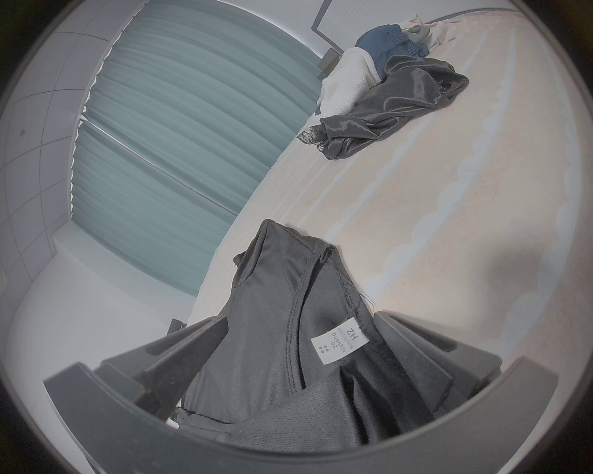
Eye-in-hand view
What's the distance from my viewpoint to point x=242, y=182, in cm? Approx. 145.1 centimeters
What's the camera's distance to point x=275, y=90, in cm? Approx. 106.4 centimeters
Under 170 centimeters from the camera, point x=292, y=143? Yes
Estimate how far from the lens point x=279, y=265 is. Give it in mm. Approx. 213 millimeters
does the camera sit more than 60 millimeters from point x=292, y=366 Yes
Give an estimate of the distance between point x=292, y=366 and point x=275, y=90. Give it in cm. Approx. 166.7 centimeters
